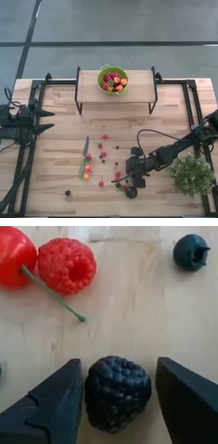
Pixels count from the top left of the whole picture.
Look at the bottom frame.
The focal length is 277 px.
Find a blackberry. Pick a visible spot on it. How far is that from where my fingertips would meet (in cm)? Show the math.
Where the fingertips would meet: pixel (125, 374), depth ≈ 10.9 cm
Blackberry: pixel (117, 391), depth ≈ 9.5 cm
Forward = object depth - fingertip depth = 9.5 - 10.9 = -1.4 cm
Right of the fingertips ≈ -0.4 cm
Down from the fingertips ≈ 0.3 cm
Distance = sqrt(forward^2 + right^2 + down^2) = sqrt((-1.4)^2 + (-0.4)^2 + 0.3^2) = 1.5 cm
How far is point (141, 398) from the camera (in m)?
0.10
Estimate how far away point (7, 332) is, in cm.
11.9
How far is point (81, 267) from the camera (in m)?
0.11
